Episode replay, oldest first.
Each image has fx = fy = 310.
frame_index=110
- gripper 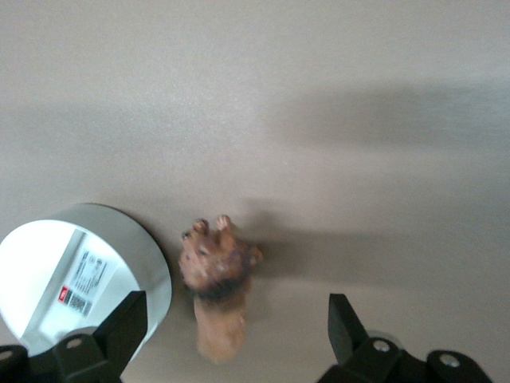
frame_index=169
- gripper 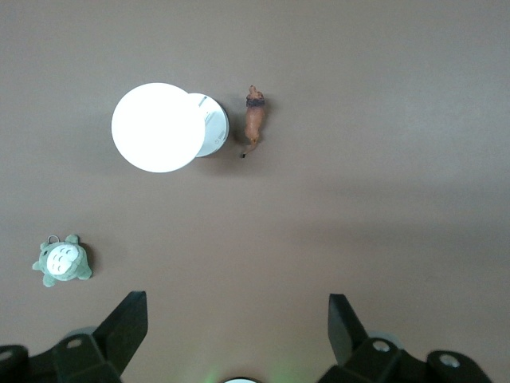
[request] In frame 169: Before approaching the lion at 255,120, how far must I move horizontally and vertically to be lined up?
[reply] That's 1 cm to the right and 16 cm up.
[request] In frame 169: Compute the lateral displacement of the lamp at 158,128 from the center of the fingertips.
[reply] Approximately 11 cm to the left.
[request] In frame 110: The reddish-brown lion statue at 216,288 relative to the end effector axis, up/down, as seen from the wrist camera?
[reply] About 2 cm up.
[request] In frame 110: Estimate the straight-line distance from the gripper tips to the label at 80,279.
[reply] My estimate: 12 cm.
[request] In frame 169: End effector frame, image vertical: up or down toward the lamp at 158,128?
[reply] Shift up.
